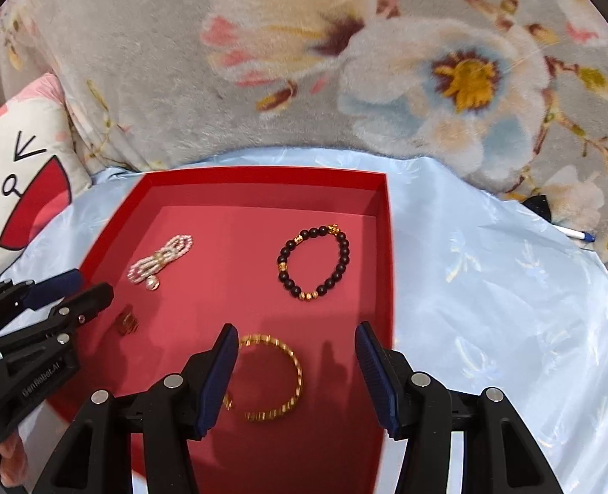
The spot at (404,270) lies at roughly 7.9 in from the camera.
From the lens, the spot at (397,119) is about 9.4 in away.
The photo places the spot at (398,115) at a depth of 9.2 in.
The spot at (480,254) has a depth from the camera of 7.8 in.
